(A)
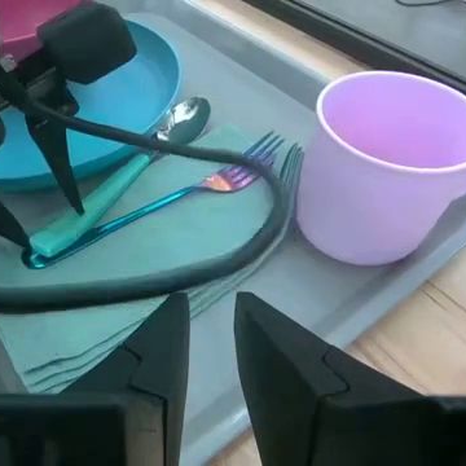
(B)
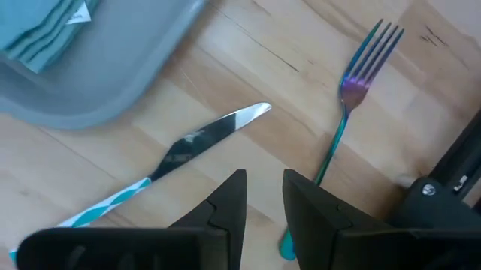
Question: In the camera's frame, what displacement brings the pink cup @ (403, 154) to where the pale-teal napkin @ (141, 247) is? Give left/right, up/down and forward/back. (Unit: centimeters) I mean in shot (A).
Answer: left by 16.3cm; down by 5.8cm; forward by 2.6cm

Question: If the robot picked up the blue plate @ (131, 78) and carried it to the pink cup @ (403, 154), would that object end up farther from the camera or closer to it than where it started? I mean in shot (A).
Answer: closer

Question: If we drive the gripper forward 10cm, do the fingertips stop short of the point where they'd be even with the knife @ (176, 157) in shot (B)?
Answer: no

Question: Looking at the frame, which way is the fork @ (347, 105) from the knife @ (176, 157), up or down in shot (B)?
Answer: up

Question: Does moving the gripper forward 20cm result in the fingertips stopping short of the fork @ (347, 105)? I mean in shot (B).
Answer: no

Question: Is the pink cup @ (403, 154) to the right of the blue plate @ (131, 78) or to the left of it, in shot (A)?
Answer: right

